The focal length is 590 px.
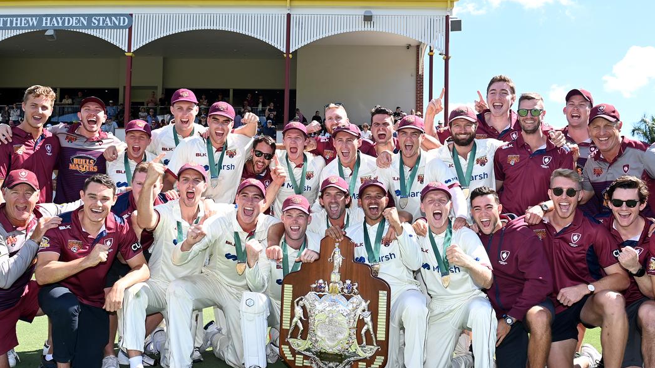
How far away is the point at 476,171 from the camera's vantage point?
20.0 ft

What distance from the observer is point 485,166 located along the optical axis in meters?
6.10

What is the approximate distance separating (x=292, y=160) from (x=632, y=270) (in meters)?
3.54

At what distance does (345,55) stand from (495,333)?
1951 centimetres

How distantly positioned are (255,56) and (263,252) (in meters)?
20.4

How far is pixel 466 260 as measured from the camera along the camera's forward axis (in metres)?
4.70

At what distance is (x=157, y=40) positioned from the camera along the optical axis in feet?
73.0

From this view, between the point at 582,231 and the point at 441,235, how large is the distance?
123cm

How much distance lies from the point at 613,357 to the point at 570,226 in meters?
1.14

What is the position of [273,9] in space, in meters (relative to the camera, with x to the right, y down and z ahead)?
(-1.63, -5.33, 17.95)

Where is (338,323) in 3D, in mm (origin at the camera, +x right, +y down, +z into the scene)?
(89, 1123, 4777)

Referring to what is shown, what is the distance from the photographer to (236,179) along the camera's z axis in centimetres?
669

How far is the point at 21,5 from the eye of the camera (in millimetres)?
18605

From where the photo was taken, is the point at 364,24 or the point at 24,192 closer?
the point at 24,192

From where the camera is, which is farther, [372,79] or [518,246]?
[372,79]

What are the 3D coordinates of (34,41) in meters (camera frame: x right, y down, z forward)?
(-11.35, -5.53, 22.94)

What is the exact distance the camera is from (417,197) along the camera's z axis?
20.3 ft

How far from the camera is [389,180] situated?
6292mm

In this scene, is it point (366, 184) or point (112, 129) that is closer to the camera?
point (366, 184)

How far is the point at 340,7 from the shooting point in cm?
1781

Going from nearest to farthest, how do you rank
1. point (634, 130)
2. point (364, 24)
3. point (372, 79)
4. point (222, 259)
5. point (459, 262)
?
point (459, 262) → point (222, 259) → point (364, 24) → point (372, 79) → point (634, 130)

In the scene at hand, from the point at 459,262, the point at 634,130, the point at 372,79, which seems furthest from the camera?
the point at 634,130

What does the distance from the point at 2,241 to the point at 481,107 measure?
17.4 ft
